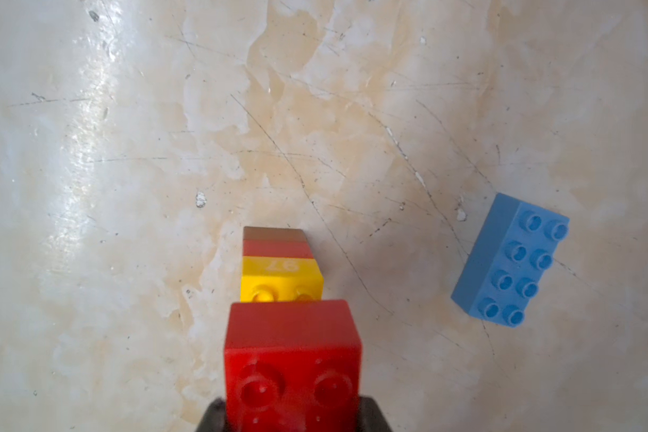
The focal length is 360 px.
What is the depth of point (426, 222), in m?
0.203
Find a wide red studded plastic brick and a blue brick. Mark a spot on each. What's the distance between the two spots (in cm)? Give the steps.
Wide red studded plastic brick: pixel (293, 347), depth ≈ 7.6 cm
Blue brick: pixel (524, 232), depth ≈ 19.0 cm
Difference across the image ≈ 12.6 cm
Depth difference = 19.0 - 7.6 = 11.4 cm
Distance = √(difference across the image² + depth difference²) = √(12.6² + 11.4²) = 17.0 cm
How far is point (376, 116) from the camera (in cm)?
18.3
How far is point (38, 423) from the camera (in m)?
0.210
